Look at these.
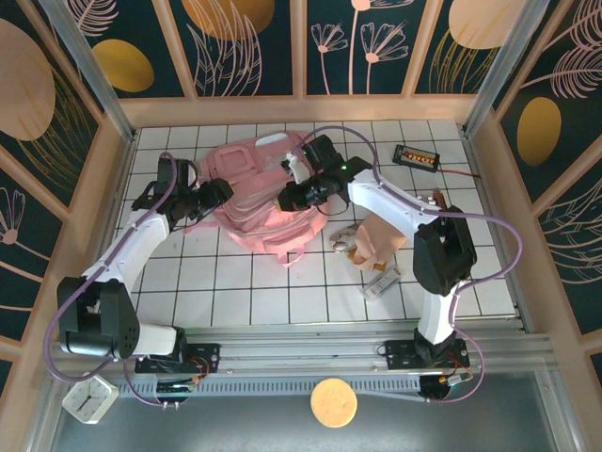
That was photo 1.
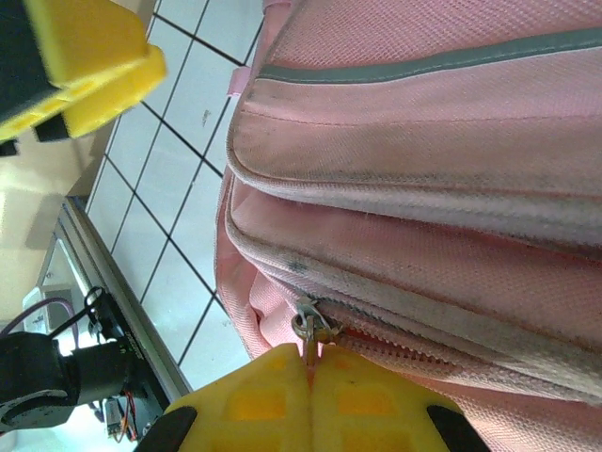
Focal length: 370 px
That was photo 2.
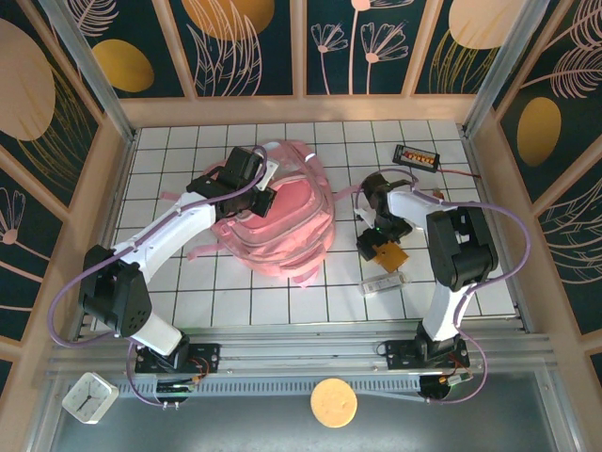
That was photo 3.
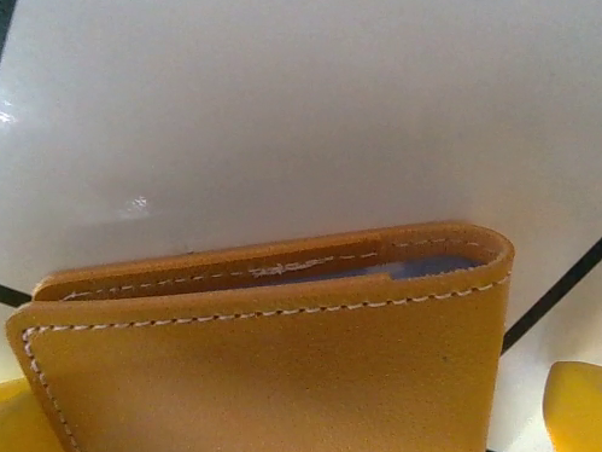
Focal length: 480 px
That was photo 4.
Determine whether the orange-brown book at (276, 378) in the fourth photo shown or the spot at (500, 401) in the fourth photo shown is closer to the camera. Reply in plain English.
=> It's the orange-brown book at (276, 378) in the fourth photo shown.
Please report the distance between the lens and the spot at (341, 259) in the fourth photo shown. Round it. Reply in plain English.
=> Its depth is about 8 centimeters.
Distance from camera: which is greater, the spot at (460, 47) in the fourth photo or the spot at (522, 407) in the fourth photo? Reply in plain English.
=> The spot at (522, 407) in the fourth photo is deeper.
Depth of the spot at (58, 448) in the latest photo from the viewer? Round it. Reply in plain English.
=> Around 9 centimeters.
